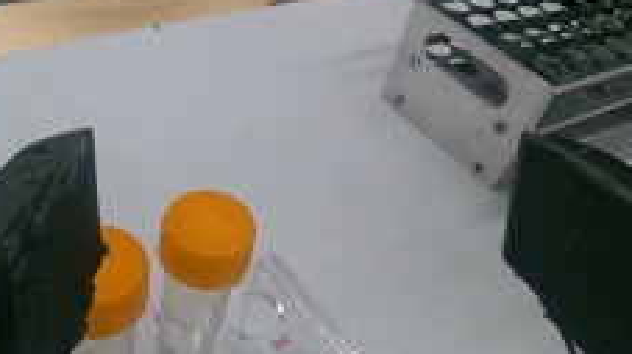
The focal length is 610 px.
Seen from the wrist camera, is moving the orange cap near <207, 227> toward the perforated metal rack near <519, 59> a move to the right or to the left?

right

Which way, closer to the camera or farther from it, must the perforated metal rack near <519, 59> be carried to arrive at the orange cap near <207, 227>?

closer

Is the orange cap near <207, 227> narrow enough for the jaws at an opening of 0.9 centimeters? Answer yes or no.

no

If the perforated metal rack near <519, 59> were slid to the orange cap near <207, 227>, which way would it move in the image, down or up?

down

